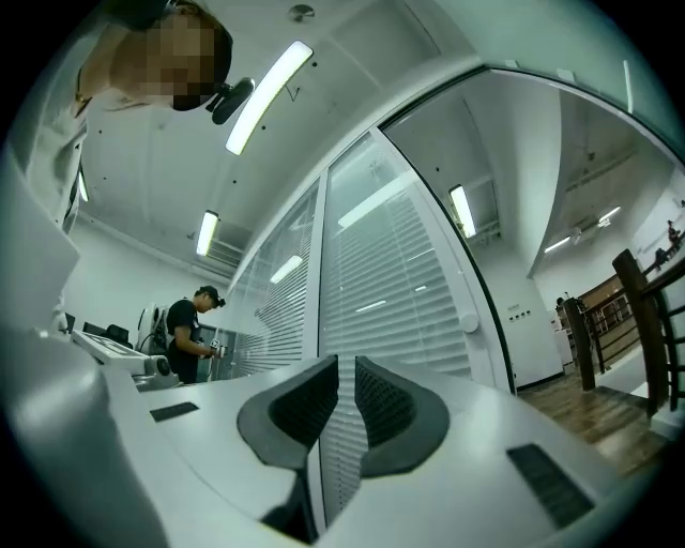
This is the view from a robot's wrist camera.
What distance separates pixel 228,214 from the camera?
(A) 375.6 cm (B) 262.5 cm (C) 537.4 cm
B
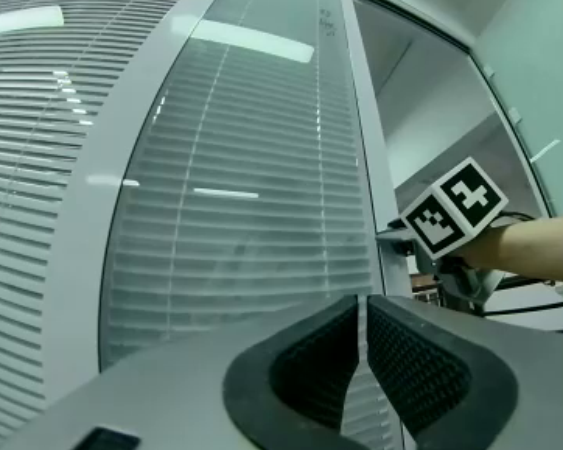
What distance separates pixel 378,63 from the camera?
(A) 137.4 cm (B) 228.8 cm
B
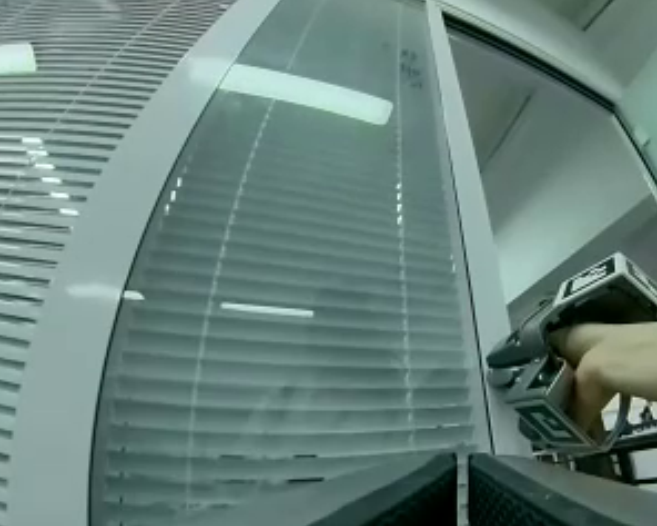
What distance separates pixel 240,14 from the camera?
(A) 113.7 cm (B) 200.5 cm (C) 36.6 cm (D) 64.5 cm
D
